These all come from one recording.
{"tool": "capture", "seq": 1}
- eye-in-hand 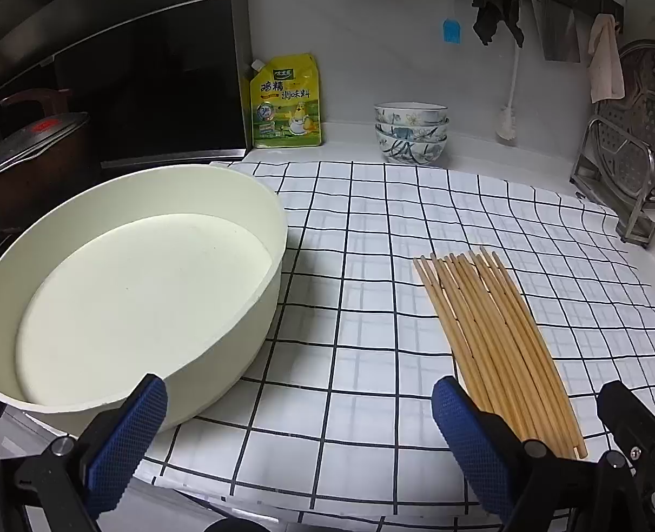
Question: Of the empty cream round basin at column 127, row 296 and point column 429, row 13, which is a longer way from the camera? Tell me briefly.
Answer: Looks like point column 429, row 13.

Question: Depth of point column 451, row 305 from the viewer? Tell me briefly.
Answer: Roughly 28.2 centimeters from the viewpoint.

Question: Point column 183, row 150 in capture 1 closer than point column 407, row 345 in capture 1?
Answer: no

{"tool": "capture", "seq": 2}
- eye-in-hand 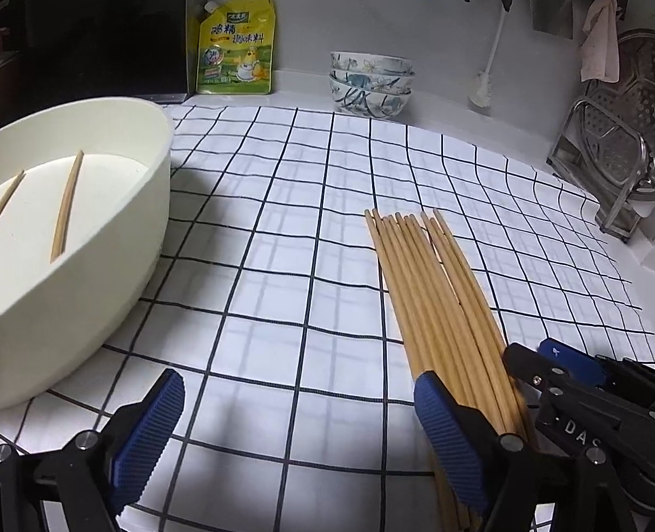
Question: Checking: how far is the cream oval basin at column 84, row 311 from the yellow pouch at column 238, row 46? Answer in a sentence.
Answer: My estimate is 49.8 centimeters.

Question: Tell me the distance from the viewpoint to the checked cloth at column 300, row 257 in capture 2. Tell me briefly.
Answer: Roughly 22.7 centimeters.

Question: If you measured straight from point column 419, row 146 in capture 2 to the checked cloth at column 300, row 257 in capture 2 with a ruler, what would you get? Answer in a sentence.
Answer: I get 25.2 centimeters.

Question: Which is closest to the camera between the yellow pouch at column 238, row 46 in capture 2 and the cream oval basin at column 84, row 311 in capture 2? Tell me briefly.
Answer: Going with the cream oval basin.

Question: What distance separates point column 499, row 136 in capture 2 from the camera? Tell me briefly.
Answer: Around 51.9 centimeters.

